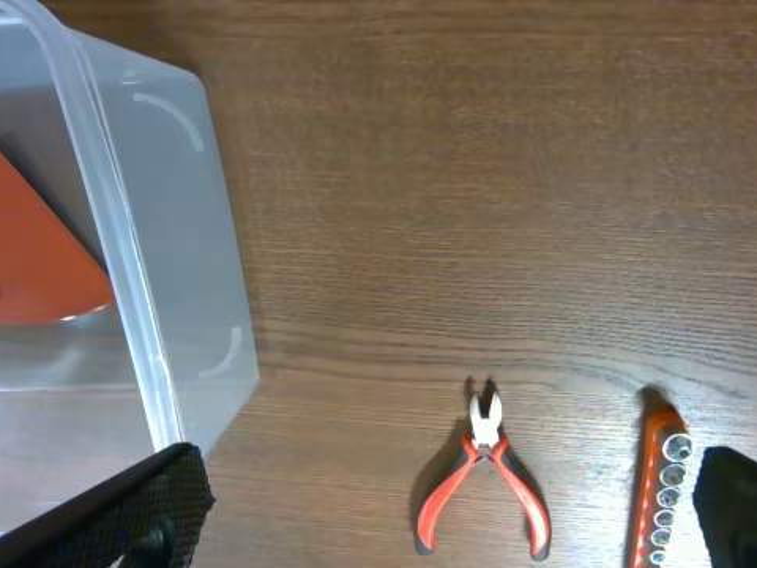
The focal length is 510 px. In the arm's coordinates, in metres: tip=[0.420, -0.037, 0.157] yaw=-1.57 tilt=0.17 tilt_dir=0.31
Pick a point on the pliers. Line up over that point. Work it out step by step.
Pliers: at (484, 442)
Where the gripper would land: (465, 265)
Gap right in the picture ≈ 0.012 m
Gap up in the picture ≈ -0.096 m
Picture right, in the arm's axes = (cos(yaw), sin(yaw)) = (cos(-1.57), sin(-1.57)) = (0.001, -1.000)
Picture up, in the arm's axes = (-sin(yaw), cos(yaw)) = (1.000, 0.001)
Move = gap right × picture right + gap up × picture up = 0.012 × (0.001, -1.000) + (-0.096) × (1.000, 0.001) = (-0.096, -0.012) m
Target = tip + move = (0.420, -0.037) + (-0.096, -0.012) = (0.324, -0.049) m
Length of the move = √((-0.096)² + (-0.012)²) = 0.097 m
Lined up to begin with (within 0.02 m)? 0.097 ≥ 0.02, so no
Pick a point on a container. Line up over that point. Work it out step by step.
Container: at (81, 392)
Where the gripper would land: (465, 265)
Gap right in the picture ≈ -0.220 m
Gap up in the picture ≈ -0.080 m
Picture right, in the arm's axes = (cos(yaw), sin(yaw)) = (cos(-1.57), sin(-1.57)) = (0.001, -1.000)
Picture up, in the arm's axes = (-sin(yaw), cos(yaw)) = (1.000, 0.001)
Move = gap right × picture right + gap up × picture up = -0.220 × (0.001, -1.000) + (-0.080) × (1.000, 0.001) = (-0.080, 0.220) m
Target = tip + move = (0.420, -0.037) + (-0.080, 0.220) = (0.340, 0.183) m
Length of the move = √((-0.080)² + 0.220²) = 0.234 m
Lined up to begin with (within 0.02 m)? 0.234 ≥ 0.02, so no
